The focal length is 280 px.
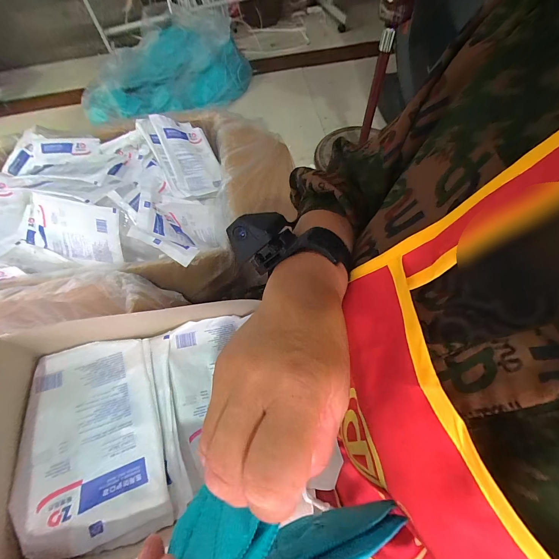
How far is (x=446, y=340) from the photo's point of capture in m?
0.16

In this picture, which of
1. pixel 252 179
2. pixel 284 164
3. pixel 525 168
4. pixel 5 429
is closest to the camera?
pixel 525 168

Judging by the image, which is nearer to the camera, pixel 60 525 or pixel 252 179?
pixel 60 525

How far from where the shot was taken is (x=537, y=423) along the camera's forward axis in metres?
0.12

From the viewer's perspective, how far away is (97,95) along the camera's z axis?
5.470 ft

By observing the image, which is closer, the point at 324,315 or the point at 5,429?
the point at 324,315

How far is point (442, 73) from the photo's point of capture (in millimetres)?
195

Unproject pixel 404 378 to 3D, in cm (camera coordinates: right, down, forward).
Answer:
(7.0, 5.5, 15.9)

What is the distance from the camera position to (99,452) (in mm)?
290

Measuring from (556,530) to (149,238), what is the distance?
0.55 meters

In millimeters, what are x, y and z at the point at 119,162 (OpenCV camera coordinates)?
(-356, -262, 635)

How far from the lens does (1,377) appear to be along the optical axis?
0.939ft

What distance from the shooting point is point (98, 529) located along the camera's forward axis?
10.22 inches

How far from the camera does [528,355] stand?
0.13 metres

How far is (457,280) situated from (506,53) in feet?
0.41

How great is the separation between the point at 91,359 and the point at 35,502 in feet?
0.44

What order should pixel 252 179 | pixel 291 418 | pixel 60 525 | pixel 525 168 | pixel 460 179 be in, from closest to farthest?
pixel 291 418
pixel 525 168
pixel 460 179
pixel 60 525
pixel 252 179

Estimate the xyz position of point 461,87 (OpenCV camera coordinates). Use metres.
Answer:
(0.113, -0.120, 0.177)

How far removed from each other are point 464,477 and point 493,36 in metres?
0.24

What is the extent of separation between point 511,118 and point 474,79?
0.120ft

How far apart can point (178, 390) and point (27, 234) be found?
52.5 centimetres

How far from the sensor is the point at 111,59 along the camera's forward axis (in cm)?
175.7

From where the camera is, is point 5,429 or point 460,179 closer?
point 460,179
